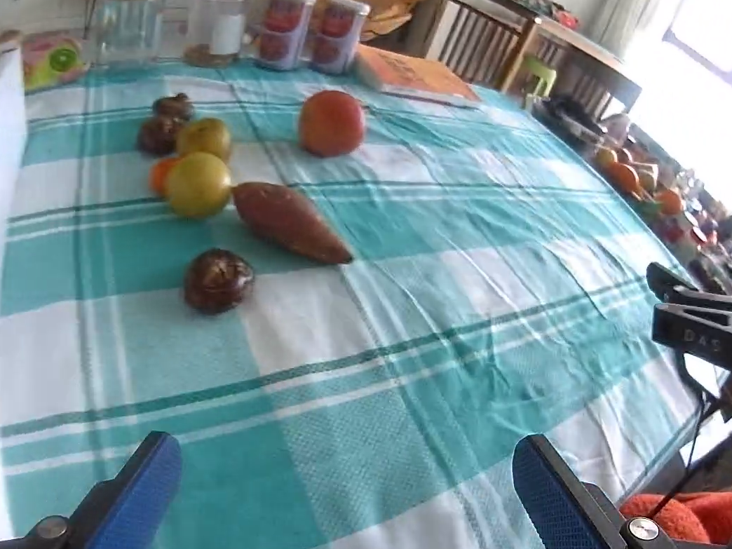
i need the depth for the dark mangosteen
Roughly 10.0 inches.

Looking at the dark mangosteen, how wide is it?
Roughly 1.6 inches.

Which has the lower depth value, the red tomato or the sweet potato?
The sweet potato.

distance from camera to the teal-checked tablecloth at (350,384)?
Roughly 10.1 inches.

